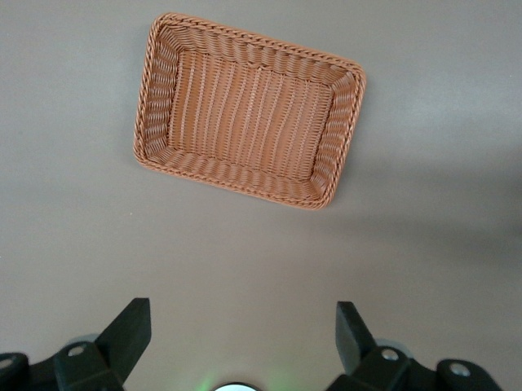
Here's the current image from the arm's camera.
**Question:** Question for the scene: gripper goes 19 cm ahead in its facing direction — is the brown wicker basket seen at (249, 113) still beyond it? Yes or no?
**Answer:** Yes

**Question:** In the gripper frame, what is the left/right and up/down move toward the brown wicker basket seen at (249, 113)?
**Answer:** Left by 1.6 cm, up by 17.8 cm

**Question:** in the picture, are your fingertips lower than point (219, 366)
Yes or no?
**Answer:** No

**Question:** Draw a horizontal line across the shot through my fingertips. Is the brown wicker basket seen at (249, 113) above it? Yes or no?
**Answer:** Yes

